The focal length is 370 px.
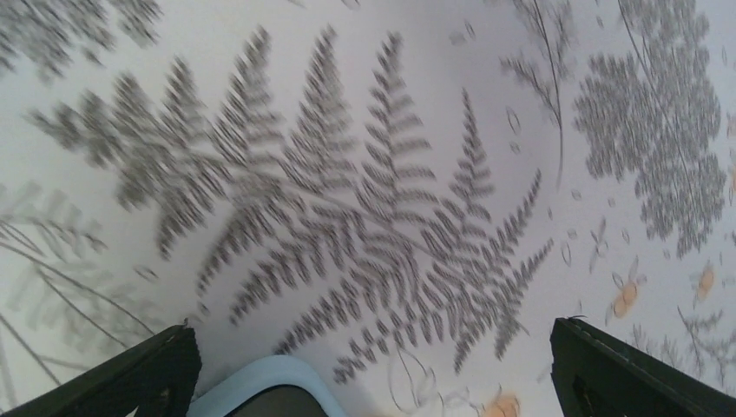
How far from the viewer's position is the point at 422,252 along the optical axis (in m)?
0.12

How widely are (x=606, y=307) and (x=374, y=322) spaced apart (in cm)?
11.2

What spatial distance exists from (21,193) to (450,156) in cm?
11.0

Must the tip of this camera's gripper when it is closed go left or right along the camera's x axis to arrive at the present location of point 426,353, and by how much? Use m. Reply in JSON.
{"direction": "right", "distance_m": 0.018}

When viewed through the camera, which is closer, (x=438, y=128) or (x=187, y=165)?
(x=187, y=165)

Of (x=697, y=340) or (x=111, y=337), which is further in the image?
(x=697, y=340)

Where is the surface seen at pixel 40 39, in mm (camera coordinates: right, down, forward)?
(-69, -36, 77)

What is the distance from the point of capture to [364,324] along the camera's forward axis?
11.7 cm

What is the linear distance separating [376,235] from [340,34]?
5.8cm

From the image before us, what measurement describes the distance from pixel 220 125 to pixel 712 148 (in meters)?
0.22

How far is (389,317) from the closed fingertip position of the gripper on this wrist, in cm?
2.5

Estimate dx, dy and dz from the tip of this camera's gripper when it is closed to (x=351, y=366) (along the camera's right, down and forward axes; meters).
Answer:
(-0.007, 0.015, 0.022)

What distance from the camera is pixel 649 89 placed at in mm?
153

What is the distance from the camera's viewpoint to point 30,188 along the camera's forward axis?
0.262 ft

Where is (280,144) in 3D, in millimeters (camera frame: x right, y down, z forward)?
(-24, -18, 99)

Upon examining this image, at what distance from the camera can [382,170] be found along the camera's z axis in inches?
4.39

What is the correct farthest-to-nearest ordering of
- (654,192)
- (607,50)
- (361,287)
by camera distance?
(654,192) → (607,50) → (361,287)

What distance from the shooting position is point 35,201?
0.08 meters

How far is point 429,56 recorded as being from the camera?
0.11m

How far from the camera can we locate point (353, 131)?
0.11 m

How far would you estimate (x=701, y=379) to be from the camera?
20.2 cm

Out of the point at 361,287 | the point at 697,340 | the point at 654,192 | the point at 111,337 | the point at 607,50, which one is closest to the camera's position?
the point at 111,337

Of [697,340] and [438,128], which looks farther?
[697,340]

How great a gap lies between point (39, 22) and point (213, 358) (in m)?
0.09

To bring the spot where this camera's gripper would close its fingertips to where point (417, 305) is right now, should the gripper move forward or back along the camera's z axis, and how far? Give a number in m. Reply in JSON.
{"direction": "forward", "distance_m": 0.028}

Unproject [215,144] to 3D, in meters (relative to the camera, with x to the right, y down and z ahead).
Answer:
(-0.038, -0.017, 0.093)

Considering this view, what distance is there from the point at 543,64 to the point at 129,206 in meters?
0.14
